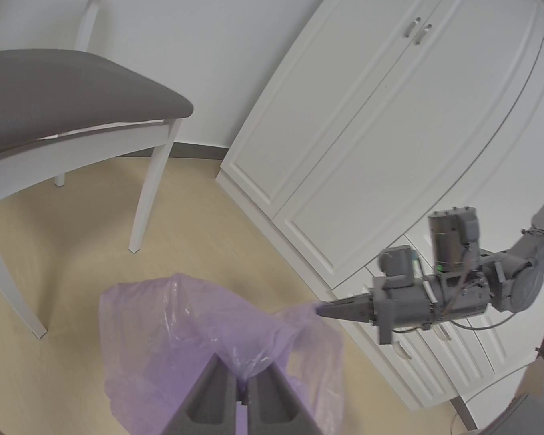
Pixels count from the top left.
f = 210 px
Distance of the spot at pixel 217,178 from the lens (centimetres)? ~109 cm
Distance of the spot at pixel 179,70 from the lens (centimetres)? ~70 cm
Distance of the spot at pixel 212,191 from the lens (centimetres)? ~99 cm
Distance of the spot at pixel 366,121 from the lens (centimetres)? ~69 cm
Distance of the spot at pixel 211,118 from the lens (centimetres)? ~102 cm
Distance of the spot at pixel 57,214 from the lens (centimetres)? ~41 cm
